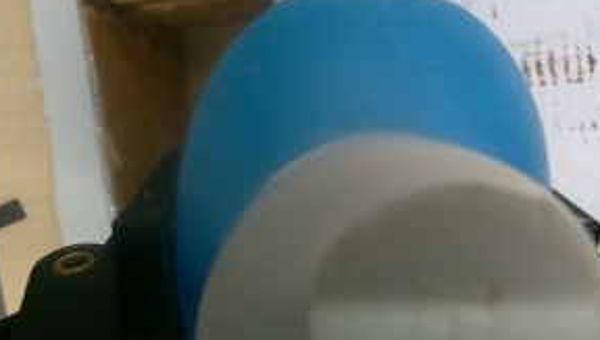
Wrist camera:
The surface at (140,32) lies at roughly 11 in from the camera.
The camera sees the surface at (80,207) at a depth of 17 in.
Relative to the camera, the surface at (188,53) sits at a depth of 15 in.
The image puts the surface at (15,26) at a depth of 16 in.
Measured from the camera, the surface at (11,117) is 16 in away.
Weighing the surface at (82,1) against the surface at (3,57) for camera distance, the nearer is the surface at (82,1).
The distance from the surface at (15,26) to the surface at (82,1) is 9 in.
